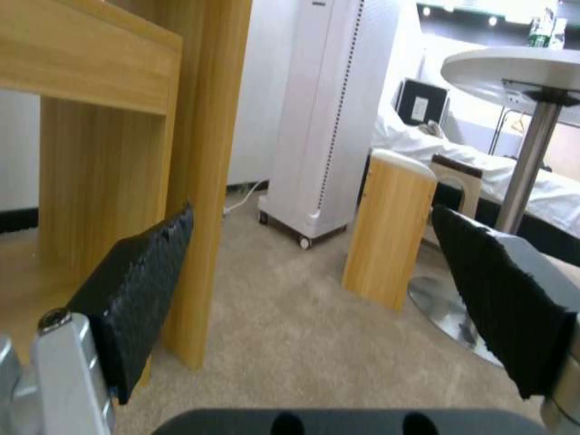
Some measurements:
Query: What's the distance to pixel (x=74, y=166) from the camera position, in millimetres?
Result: 526 millimetres
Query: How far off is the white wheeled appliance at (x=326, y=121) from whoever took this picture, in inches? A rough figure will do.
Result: 41 inches
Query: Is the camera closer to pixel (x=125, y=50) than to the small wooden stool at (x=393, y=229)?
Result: yes
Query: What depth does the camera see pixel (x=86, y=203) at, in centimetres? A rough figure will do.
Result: 52 centimetres
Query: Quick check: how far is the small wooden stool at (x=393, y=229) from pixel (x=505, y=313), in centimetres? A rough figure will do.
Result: 86 centimetres
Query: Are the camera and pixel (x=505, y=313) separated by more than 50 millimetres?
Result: yes
